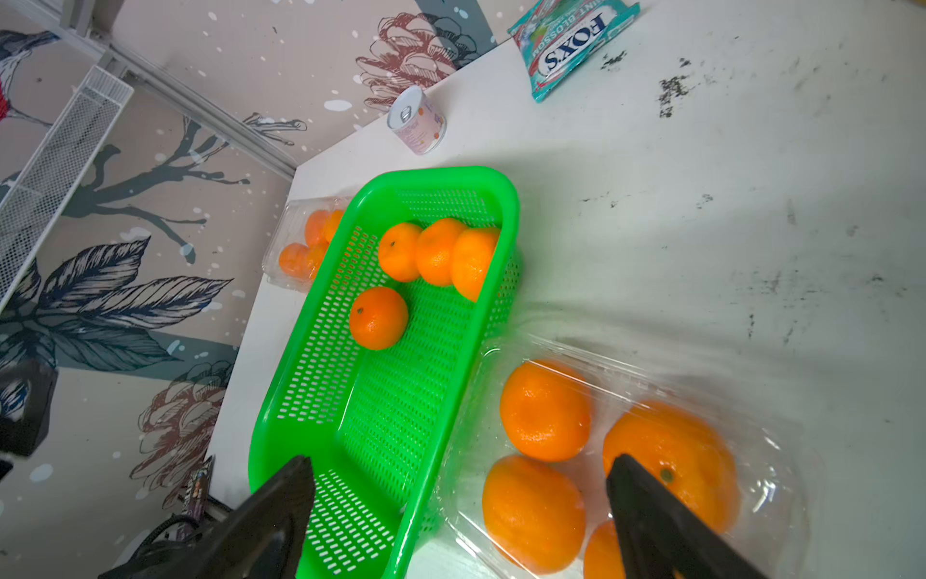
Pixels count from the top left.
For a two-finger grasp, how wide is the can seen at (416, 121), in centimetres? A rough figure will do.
9 centimetres
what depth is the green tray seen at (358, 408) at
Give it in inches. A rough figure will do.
17 inches
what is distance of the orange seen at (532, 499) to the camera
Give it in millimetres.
222 millimetres
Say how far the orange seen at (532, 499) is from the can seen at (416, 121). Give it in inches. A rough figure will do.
19 inches
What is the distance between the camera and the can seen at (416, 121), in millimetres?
496 millimetres
